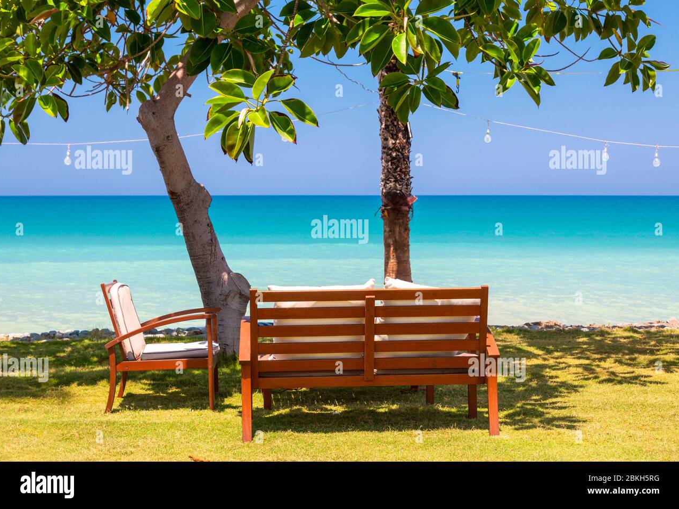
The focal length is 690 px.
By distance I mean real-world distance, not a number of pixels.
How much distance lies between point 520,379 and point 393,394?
1247 mm

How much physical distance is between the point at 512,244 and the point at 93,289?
2013 cm

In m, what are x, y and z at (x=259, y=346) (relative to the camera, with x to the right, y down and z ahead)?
(-0.49, 0.57, 4.24)

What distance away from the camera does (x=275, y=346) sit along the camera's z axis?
4.16m

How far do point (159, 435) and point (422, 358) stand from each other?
162 centimetres

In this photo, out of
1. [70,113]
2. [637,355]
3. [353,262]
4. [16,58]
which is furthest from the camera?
[353,262]

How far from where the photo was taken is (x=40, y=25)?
18.7ft

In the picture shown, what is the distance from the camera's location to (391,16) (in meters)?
2.67

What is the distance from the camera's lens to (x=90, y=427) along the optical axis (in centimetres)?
425

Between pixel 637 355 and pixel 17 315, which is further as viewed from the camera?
pixel 17 315

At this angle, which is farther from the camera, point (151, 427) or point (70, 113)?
point (70, 113)

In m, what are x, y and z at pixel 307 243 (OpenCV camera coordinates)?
(-1.59, -0.57, 34.53)

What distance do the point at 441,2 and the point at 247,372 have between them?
2.35 metres

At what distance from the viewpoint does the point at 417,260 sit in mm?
26311

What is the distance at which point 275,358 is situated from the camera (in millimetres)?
4203

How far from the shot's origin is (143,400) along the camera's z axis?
5.19m

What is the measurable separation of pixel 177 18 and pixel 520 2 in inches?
89.3

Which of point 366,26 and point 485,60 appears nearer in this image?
point 366,26

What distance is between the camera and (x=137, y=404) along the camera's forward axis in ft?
16.6

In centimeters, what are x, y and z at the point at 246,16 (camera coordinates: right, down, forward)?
(-46, -117, 342)

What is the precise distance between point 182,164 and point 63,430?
274 cm

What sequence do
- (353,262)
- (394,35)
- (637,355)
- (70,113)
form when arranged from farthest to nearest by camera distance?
(353,262) > (637,355) > (70,113) > (394,35)

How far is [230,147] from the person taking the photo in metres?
2.35
